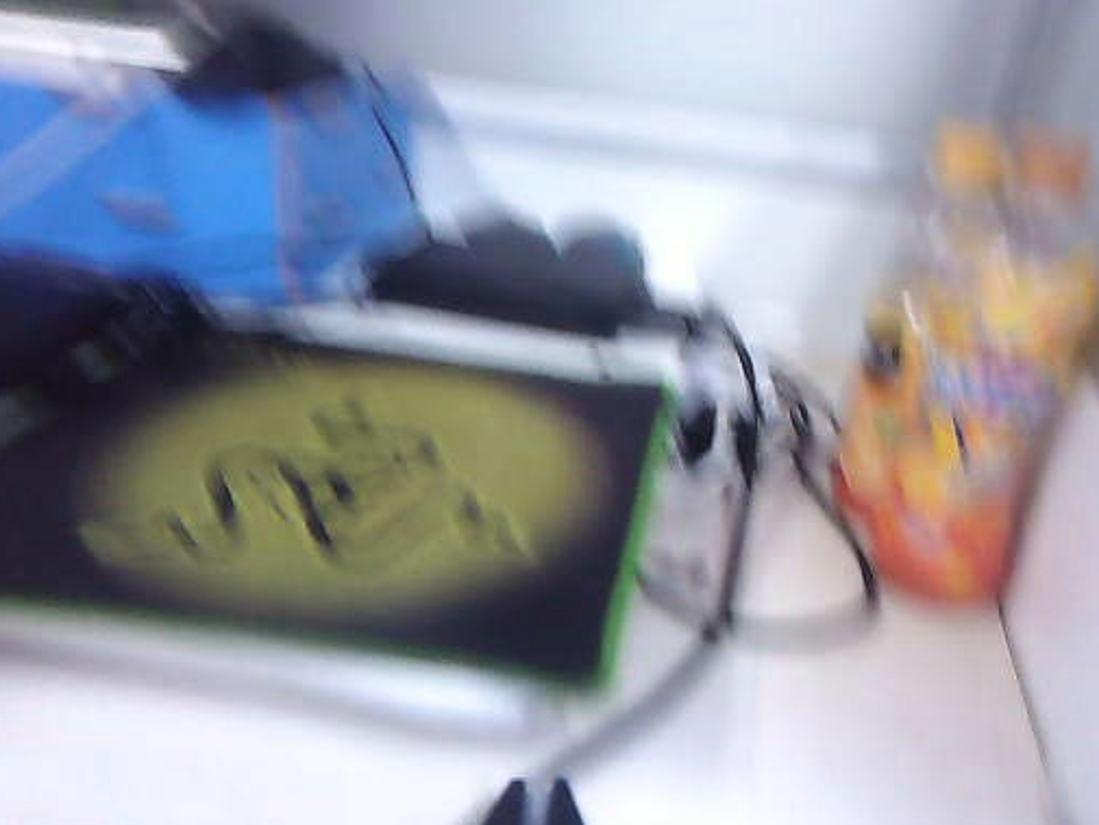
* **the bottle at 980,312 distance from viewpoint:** 416 millimeters.
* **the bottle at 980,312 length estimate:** 214 millimeters.
